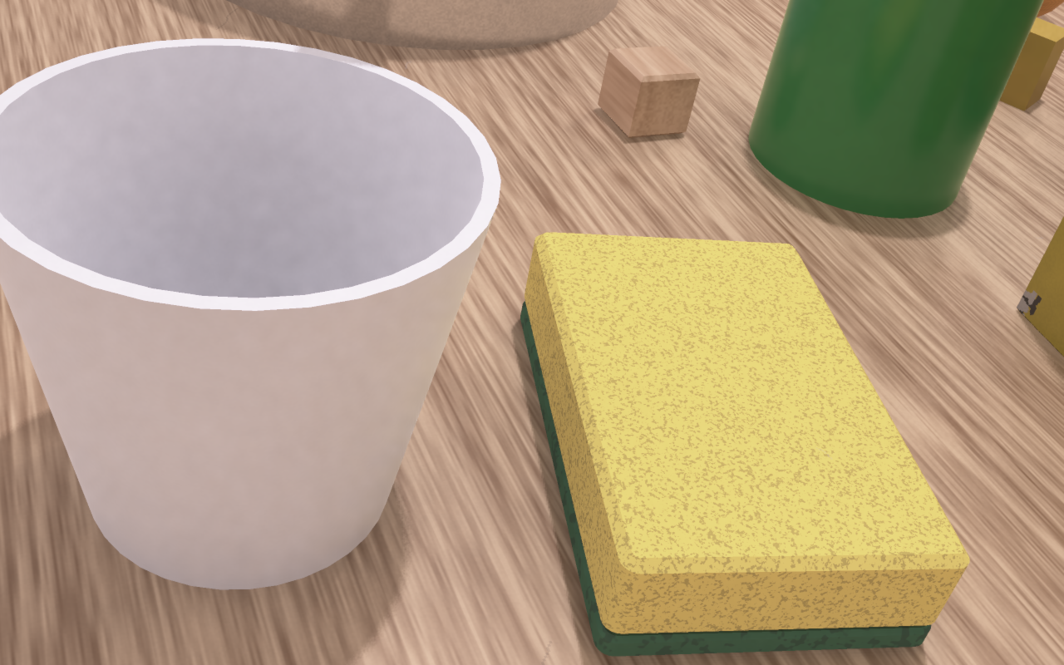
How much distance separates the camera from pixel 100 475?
0.204 meters

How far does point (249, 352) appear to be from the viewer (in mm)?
172

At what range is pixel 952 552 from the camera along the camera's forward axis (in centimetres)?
22.1

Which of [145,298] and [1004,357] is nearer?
[145,298]

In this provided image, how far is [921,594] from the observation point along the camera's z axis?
225 millimetres

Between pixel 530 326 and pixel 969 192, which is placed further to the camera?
pixel 969 192

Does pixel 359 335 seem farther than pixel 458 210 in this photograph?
No

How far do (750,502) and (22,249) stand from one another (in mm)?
136

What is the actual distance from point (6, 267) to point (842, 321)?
0.225 m

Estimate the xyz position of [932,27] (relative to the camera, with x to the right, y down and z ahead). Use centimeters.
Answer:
(11.6, -8.9, 33.7)

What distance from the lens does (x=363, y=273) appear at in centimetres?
24.7

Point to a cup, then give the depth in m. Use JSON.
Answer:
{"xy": [236, 209], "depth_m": 0.245}

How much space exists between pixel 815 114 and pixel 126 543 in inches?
9.75

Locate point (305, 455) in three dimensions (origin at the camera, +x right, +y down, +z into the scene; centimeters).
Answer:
(-3.8, 2.1, 19.6)

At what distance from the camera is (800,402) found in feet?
0.820

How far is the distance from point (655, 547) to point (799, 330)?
83mm

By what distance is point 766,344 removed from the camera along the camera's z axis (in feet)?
0.869

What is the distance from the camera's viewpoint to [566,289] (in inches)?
10.61
